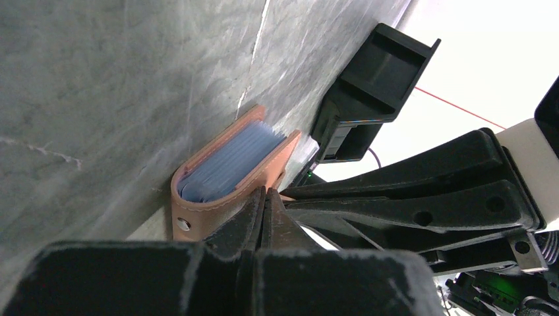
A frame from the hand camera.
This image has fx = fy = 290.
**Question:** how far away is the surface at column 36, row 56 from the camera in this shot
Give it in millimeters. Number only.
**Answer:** 47

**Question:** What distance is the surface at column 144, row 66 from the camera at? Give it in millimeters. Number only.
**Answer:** 69

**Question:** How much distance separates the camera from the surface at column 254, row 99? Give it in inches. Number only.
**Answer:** 5.7

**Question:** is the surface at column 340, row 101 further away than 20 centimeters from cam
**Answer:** Yes.

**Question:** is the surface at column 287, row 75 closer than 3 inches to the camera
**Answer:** No.

